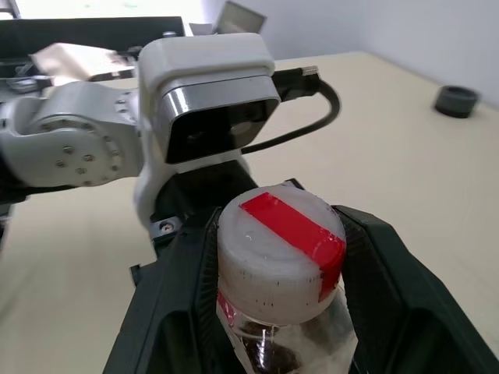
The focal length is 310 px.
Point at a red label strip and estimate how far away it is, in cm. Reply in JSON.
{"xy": [323, 247], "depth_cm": 8.2}
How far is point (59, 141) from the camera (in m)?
0.17
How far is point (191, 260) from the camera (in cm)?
7.0
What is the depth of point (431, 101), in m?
0.59
